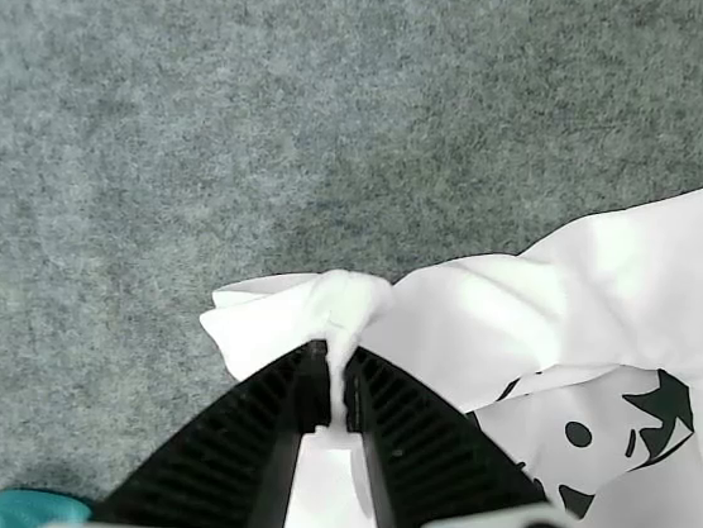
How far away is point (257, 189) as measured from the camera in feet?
0.674

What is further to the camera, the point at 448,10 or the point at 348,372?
the point at 448,10

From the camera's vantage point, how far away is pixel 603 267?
187mm

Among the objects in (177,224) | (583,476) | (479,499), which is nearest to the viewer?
(479,499)

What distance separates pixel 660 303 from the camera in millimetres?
184

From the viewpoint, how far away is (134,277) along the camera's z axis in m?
0.213

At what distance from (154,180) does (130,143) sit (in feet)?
0.049

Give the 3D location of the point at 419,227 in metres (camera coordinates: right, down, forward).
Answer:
(0.024, -0.013, 0.205)

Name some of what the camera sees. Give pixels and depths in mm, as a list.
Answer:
- white fabric shirt [625, 282]: 185 mm

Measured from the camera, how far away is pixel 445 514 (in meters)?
0.082

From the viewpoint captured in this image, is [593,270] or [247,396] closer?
[247,396]

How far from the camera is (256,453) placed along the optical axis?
9.5 cm

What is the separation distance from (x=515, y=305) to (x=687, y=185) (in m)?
0.078

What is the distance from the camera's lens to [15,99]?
202 mm

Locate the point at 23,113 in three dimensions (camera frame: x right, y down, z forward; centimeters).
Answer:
(-11.5, -5.3, 20.3)

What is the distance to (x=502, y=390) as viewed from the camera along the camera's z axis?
18.1 centimetres

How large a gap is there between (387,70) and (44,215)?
0.435 feet

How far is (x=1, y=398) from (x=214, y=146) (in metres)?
0.129
